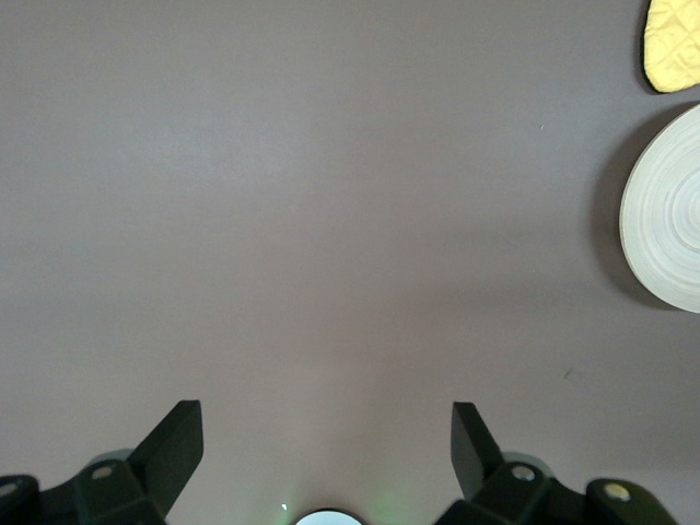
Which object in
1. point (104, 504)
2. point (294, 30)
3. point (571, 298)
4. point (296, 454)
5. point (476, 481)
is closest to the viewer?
point (104, 504)

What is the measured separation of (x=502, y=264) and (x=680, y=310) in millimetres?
285

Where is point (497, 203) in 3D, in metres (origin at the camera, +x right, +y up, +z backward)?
(0.207, 0.091, -0.611)

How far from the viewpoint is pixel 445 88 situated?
58.1cm

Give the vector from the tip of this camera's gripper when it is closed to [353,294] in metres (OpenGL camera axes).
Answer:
(0.011, 0.021, -0.477)

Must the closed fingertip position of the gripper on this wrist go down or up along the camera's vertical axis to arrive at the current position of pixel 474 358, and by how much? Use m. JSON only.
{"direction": "down", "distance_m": 0.079}

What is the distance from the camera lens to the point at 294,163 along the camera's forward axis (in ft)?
1.983

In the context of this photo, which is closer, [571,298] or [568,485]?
[571,298]

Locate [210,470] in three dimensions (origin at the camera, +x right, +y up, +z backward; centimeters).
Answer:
(-24.1, -34.3, -70.9)

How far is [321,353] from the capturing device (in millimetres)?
663

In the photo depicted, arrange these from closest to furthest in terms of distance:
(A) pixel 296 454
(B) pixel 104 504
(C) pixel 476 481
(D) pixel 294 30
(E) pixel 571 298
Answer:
(B) pixel 104 504 → (C) pixel 476 481 → (D) pixel 294 30 → (E) pixel 571 298 → (A) pixel 296 454

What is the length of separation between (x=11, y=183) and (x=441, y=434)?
30.00 inches

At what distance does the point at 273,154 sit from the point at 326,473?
1.701ft

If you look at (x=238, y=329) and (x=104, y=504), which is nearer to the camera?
(x=104, y=504)

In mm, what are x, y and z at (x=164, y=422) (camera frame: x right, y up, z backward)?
(-60, -49, -133)

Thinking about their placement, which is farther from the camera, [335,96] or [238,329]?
[238,329]

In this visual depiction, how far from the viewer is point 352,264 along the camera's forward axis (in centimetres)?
63.2

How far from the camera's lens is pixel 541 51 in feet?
1.872

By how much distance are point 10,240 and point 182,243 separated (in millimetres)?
264

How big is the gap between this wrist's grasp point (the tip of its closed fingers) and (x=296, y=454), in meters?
0.595

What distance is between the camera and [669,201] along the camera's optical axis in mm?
578

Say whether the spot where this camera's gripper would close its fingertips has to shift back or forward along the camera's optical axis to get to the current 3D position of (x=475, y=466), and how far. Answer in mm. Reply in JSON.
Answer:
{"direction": "back", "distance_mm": 45}

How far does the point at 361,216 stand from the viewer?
0.617 metres

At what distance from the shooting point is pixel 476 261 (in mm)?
628

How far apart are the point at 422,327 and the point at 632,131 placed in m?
0.406

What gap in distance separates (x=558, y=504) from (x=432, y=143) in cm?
55.0

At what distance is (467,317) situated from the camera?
0.646m
